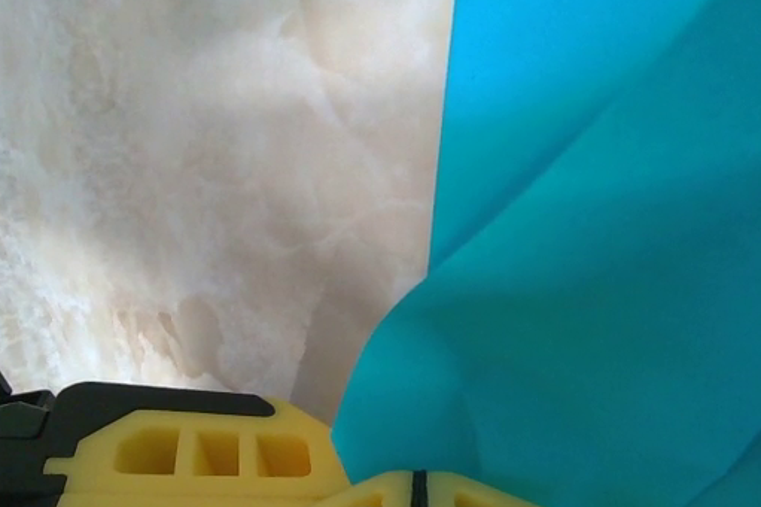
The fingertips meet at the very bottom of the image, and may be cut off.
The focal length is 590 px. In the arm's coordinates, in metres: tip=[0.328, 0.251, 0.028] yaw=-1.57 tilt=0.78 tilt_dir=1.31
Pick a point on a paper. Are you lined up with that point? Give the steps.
Paper: pixel (632, 346)
Spot straight below the gripper: (480, 462)
Gap right in the image ≈ 0.027 m
Gap up in the image ≈ 0.030 m
Image right, in the arm's axes = (cos(yaw), sin(yaw)) = (cos(-1.57), sin(-1.57)) = (0.001, -1.000)
Image up, in the arm's axes = (-sin(yaw), cos(yaw)) = (1.000, 0.001)
Move = gap right · image right + gap up · image up = 0.027 · (0.001, -1.000) + 0.030 · (1.000, 0.001) = (0.030, -0.027) m
Goal = tip + move = (0.328, 0.251) + (0.030, -0.027) = (0.358, 0.224) m
Length of the move = √(0.030² + (-0.027)²) = 0.040 m
Lined up (within 0.02 m)? 0.040 ≥ 0.02, so no
